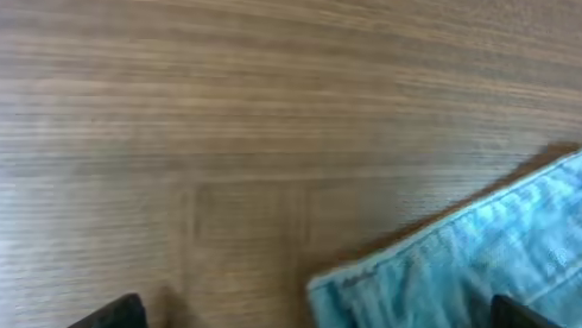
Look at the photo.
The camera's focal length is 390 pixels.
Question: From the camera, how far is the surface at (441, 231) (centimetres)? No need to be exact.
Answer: Roughly 14 centimetres from the viewpoint.

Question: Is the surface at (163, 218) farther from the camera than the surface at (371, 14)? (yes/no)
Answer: No

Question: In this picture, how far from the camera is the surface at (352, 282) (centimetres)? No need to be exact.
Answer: Somewhere near 13 centimetres.

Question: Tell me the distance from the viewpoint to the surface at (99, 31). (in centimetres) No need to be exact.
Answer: About 13 centimetres from the camera.

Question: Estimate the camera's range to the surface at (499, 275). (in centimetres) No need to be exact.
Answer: It's 14 centimetres away.

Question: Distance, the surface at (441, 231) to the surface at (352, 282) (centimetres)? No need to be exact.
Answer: Around 4 centimetres.

